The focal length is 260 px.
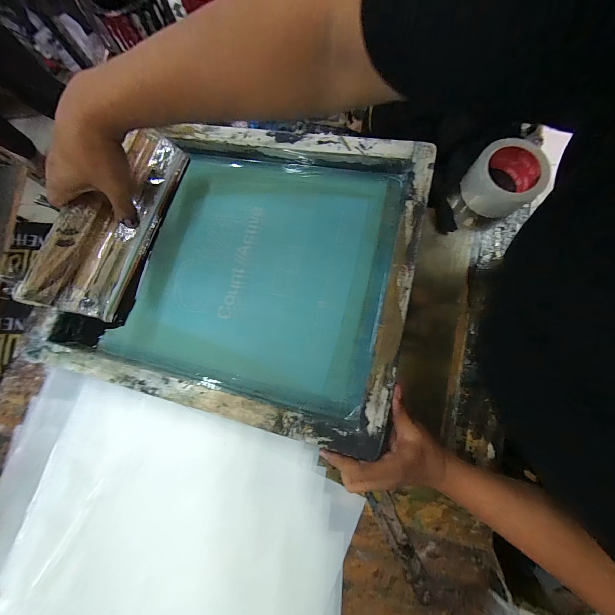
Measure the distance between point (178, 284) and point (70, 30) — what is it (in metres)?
1.536

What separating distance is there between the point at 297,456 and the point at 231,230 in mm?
349

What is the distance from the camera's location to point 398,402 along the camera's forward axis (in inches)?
11.70

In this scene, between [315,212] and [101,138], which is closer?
[101,138]

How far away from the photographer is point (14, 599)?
32.5 centimetres

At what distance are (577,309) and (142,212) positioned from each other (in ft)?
1.993

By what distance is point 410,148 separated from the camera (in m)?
0.352

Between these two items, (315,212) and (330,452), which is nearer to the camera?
(330,452)

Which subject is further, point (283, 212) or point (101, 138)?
point (283, 212)

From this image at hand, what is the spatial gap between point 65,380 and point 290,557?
0.426 meters

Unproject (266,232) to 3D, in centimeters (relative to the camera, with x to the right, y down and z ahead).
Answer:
(-6.3, -11.4, 39.6)

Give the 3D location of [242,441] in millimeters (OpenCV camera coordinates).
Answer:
(-96, 196, 382)

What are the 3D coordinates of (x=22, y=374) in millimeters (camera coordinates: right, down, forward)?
(-453, 107, 413)

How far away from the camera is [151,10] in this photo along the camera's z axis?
0.360m

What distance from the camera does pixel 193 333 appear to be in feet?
1.259

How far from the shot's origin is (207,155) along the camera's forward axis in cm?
43.1

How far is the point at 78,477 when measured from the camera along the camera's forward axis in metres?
0.373

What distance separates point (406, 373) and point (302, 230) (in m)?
0.345

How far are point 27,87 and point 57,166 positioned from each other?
4.878 feet

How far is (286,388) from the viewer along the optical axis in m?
0.343

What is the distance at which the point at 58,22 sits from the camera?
3.385ft
